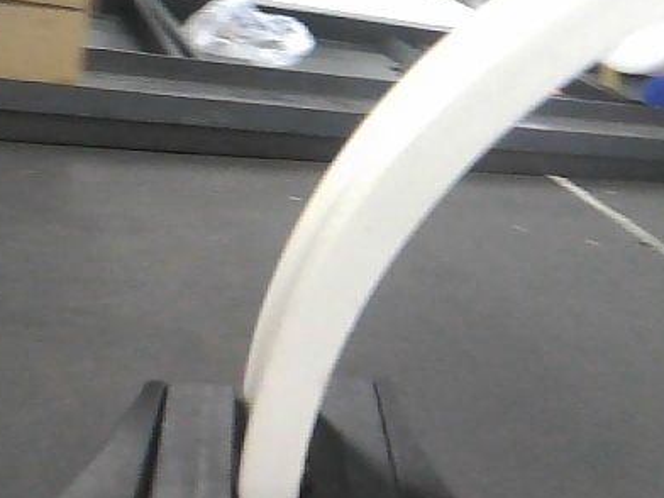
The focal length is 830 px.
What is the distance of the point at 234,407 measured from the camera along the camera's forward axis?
0.344 feet

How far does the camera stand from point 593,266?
1057mm

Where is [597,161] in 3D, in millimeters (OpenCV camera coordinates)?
(411, -138, 1350)

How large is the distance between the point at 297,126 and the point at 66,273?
0.421 meters

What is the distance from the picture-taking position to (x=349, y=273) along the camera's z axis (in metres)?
0.099

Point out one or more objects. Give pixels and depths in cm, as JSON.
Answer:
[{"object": "crumpled plastic bag", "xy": [248, 31], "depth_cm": 178.0}, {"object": "PVC pipe", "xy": [409, 149], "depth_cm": 9.7}]

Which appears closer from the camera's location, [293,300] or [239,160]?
[293,300]

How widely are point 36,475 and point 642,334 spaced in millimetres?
656

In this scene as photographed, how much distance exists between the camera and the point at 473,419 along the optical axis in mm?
718

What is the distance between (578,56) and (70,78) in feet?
3.063

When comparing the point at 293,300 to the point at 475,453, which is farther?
the point at 475,453

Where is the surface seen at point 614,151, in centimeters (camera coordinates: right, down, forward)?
(43.6, -15.3, 134.9)

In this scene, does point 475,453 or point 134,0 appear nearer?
point 475,453

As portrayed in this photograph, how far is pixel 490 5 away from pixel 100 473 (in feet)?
0.235

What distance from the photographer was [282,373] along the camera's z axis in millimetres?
98

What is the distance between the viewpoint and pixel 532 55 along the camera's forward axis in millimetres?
95

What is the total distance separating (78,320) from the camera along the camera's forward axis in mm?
685

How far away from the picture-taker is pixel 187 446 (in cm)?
10.0
